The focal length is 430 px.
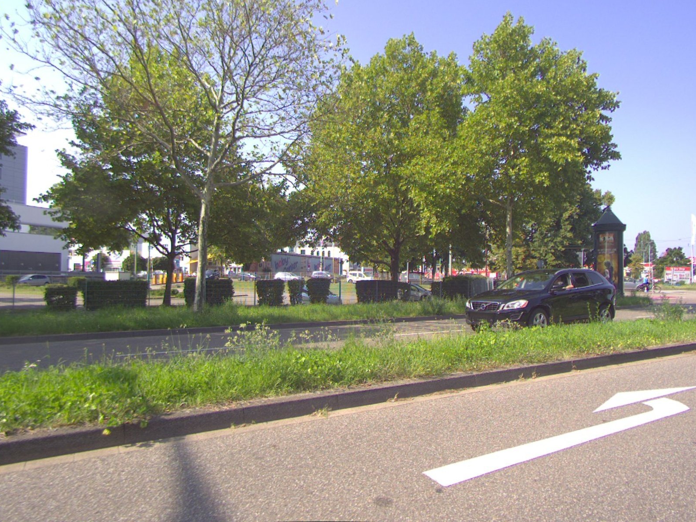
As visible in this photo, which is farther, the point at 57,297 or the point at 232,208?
the point at 232,208

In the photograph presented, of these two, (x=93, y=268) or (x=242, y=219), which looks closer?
(x=242, y=219)

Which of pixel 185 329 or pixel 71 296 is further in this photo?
pixel 71 296

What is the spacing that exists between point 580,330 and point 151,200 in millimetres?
17706

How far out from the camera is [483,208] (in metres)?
23.0

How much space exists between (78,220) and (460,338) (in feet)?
68.7

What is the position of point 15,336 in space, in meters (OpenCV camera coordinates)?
(-7.48, 1.64, 9.25)

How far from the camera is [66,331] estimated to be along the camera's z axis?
32.0 feet

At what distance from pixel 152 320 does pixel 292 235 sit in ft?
54.4

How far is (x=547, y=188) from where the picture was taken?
791 inches

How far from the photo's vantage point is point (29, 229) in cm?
6111

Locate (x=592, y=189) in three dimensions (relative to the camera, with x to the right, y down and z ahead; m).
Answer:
(43.77, -12.30, 79.34)

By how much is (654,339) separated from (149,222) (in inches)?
928

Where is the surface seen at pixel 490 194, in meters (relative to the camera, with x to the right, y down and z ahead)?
(7.89, -3.58, 24.25)

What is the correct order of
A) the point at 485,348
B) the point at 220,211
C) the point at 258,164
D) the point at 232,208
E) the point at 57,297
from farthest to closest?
the point at 220,211 > the point at 232,208 > the point at 57,297 > the point at 258,164 > the point at 485,348

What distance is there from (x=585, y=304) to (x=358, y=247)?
1662cm

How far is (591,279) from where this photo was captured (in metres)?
12.3

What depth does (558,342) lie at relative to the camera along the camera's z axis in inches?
285

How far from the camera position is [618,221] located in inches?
997

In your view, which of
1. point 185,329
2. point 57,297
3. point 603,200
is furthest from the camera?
point 603,200

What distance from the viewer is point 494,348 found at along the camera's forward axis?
20.6 feet

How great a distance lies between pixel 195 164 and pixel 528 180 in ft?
53.3

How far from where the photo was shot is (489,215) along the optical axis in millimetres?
28657
